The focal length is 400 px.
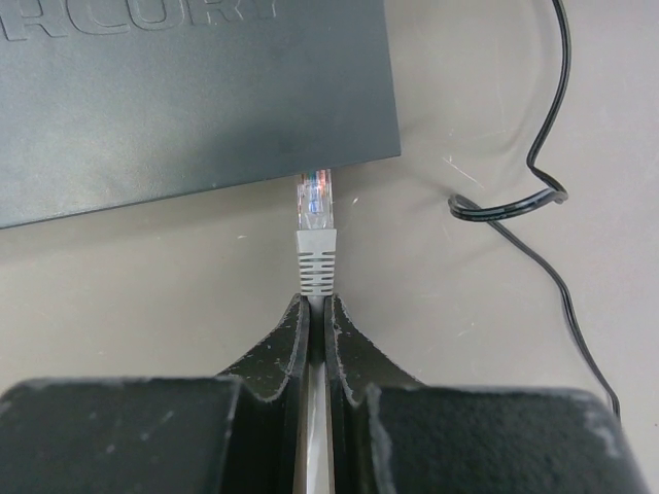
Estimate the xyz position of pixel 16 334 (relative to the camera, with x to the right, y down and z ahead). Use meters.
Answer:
(-0.104, 0.028, 0.133)

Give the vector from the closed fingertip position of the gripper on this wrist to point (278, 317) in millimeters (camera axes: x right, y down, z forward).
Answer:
(-16, 6, 9)

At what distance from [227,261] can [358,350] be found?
2.87 inches

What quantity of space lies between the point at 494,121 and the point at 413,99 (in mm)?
39

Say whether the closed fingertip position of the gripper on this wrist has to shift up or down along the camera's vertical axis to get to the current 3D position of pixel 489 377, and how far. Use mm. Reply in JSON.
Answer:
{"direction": "down", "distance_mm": 41}

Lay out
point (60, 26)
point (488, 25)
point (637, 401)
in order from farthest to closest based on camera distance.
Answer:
1. point (637, 401)
2. point (488, 25)
3. point (60, 26)

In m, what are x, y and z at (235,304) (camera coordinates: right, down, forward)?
(-0.035, 0.020, 0.152)

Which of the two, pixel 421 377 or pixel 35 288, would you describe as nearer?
pixel 35 288

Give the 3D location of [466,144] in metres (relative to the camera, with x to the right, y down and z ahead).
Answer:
(0.057, -0.044, 0.167)

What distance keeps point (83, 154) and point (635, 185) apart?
9.25 inches

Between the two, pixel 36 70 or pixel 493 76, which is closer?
pixel 36 70

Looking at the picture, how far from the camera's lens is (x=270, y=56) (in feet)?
0.382

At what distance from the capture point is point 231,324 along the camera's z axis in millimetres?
153

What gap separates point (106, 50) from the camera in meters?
0.106

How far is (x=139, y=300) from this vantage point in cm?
14.2

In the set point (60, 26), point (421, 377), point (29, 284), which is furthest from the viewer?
point (421, 377)

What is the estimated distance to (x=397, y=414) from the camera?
1.26 inches

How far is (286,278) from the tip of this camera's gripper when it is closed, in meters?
0.017

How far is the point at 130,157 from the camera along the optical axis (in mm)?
112

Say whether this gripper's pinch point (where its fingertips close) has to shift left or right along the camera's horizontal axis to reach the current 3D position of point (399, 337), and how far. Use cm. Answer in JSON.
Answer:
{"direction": "right", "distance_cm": 3.4}

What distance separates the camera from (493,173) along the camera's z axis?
172 millimetres

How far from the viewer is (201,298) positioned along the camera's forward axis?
0.148 metres

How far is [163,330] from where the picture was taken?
14.6 centimetres

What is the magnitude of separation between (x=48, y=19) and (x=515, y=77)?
163mm

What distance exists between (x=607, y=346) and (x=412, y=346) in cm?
11.7

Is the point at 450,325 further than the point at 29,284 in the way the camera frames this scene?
Yes
